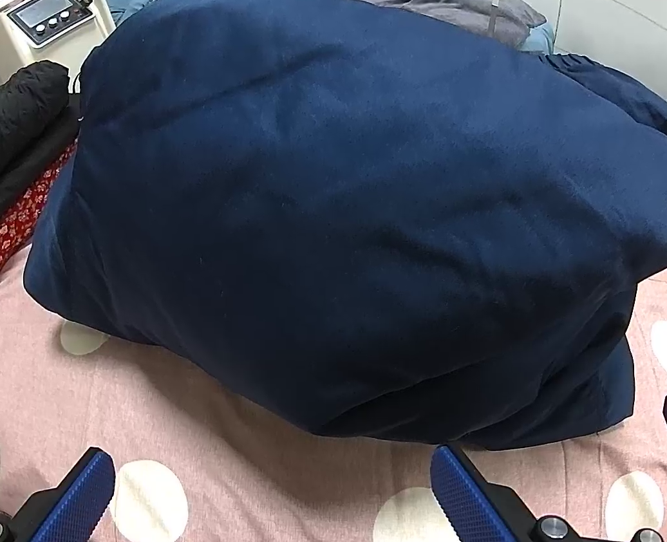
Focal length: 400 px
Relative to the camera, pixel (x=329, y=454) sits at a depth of 27.1 centimeters.
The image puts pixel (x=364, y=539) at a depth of 23.0 centimeters.
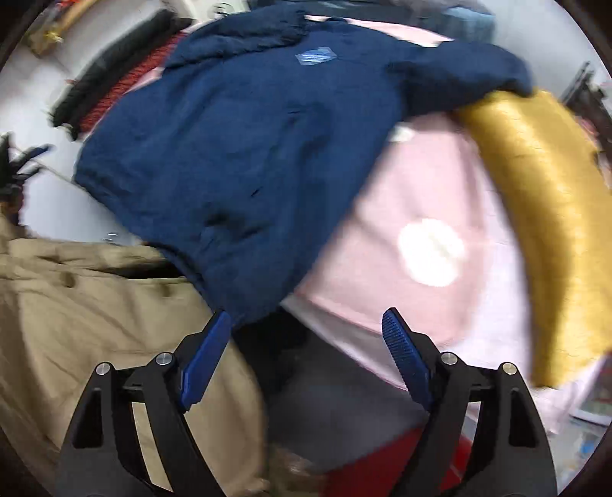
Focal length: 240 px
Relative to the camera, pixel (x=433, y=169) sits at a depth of 24.3 centimeters.
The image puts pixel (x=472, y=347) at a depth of 16.3 centimeters.
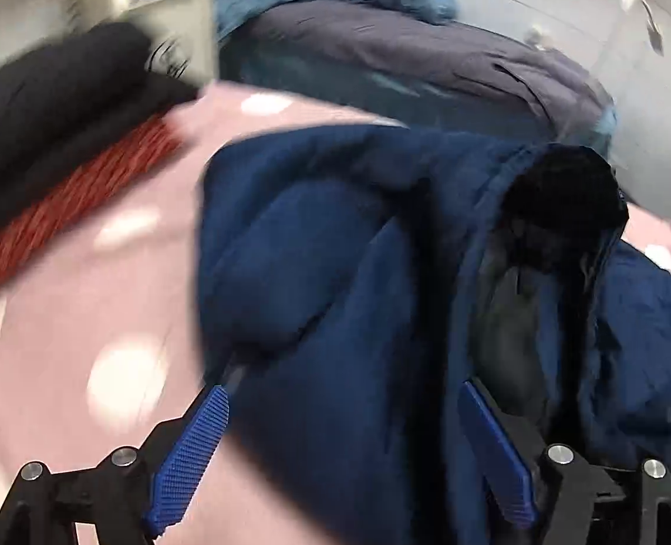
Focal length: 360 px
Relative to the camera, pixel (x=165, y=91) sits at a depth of 34.2 centimeters.
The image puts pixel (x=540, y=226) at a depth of 29.6 centimeters.
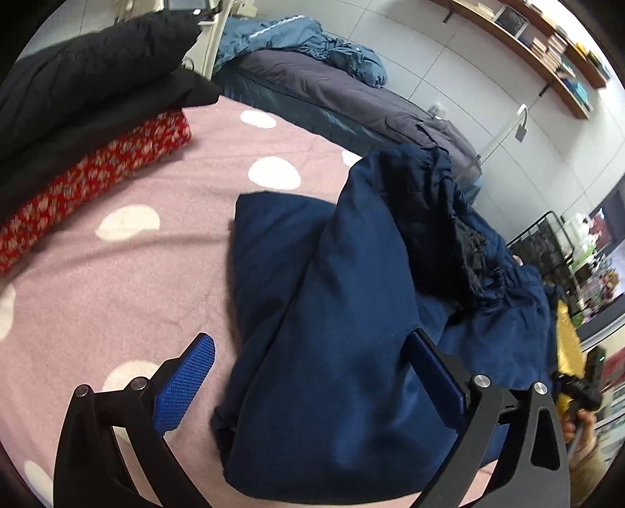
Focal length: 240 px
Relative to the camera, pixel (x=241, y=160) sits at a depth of 28.4 centimeters.
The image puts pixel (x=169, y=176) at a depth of 21.8 centimeters.
